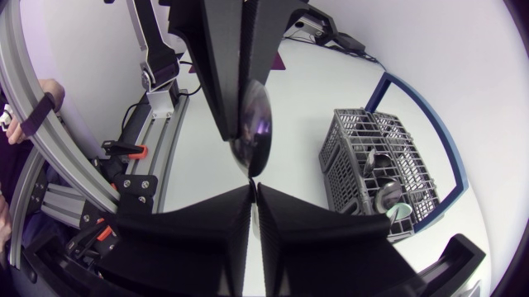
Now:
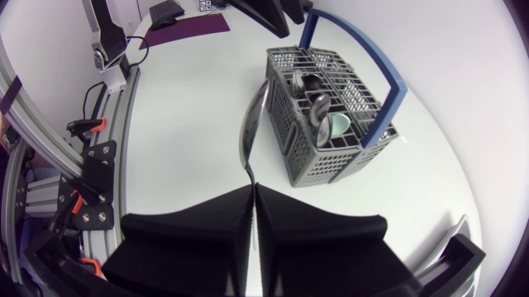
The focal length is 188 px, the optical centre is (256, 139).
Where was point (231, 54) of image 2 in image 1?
[287, 99]
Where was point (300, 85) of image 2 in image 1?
[371, 163]
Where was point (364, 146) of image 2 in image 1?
[415, 231]
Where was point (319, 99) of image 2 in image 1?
[388, 185]
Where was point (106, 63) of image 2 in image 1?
[153, 85]
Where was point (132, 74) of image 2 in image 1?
[181, 102]
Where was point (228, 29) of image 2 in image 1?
[284, 68]
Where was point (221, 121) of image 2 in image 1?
[274, 176]
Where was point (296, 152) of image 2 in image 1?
hidden
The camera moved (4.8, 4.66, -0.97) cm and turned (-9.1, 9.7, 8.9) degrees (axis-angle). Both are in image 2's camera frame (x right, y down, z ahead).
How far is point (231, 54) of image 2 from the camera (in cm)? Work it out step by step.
In image 1: (287, 99)
Lens distortion: too large to triangulate
Estimated depth ≈ 50.4 cm
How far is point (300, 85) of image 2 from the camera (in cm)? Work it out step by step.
In image 1: (371, 163)
Lens distortion: too large to triangulate
Estimated depth ≈ 22.4 cm
